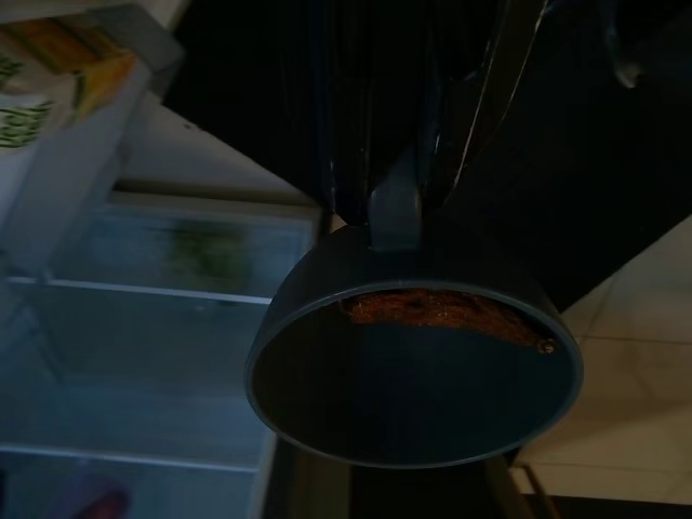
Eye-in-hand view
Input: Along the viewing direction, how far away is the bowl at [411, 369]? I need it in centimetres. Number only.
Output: 16.7
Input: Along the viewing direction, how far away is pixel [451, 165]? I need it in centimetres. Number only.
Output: 7.4
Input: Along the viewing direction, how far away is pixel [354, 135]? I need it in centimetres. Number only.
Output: 7.1
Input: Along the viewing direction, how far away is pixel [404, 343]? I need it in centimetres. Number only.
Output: 17.1
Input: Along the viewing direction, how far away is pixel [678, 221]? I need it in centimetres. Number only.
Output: 86.8
